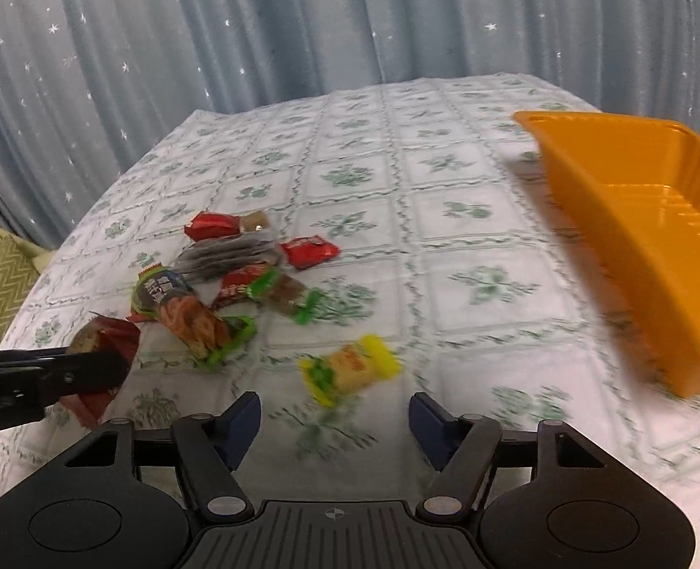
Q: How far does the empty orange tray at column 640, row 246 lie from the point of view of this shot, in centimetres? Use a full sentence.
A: In this image, the depth of the empty orange tray at column 640, row 246 is roughly 13.0 cm.
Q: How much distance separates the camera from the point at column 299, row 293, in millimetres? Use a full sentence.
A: The point at column 299, row 293 is at a depth of 227 mm.
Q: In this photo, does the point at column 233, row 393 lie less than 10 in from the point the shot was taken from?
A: yes
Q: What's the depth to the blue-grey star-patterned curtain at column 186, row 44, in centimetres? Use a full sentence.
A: The blue-grey star-patterned curtain at column 186, row 44 sits 64.5 cm from the camera.
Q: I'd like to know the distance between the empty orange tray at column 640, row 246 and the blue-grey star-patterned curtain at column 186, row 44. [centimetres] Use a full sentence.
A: The distance of the empty orange tray at column 640, row 246 from the blue-grey star-patterned curtain at column 186, row 44 is about 88.3 cm.
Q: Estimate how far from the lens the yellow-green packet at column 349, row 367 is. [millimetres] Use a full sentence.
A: The yellow-green packet at column 349, row 367 is at a depth of 179 mm.
